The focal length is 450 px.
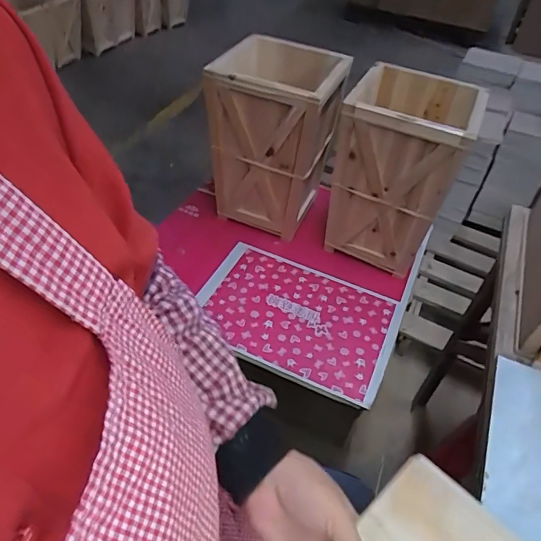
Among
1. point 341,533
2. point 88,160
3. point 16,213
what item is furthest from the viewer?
point 341,533

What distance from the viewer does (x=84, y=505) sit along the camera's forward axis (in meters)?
0.164

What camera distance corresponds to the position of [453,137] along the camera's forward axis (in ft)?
2.554

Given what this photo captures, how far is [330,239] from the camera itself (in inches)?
42.88

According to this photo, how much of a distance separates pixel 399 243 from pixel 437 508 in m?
0.688

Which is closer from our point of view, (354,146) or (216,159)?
(354,146)

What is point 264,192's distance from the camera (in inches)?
40.93

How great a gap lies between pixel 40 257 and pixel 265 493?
0.886 feet

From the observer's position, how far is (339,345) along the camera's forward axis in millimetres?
917

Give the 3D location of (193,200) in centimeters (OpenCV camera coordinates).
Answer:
(-20.9, -19.1, 122.6)

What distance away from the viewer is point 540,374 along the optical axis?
1.883 feet

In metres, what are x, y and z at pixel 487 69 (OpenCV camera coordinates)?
(0.790, -0.734, 1.649)

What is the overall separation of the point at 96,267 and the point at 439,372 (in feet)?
4.272

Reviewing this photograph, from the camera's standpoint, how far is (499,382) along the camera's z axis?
55.1cm

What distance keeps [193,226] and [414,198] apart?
0.559 metres

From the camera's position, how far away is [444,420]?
1.246 m

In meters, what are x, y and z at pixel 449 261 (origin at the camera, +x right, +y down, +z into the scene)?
(0.671, -0.033, 1.695)

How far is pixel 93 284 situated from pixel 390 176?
791 millimetres

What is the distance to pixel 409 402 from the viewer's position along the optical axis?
1.316 m

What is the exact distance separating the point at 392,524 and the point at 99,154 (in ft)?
1.213

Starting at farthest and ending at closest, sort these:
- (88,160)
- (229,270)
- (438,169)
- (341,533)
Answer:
1. (229,270)
2. (438,169)
3. (341,533)
4. (88,160)

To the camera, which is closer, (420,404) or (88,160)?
(88,160)

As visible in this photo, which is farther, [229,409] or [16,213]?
[229,409]
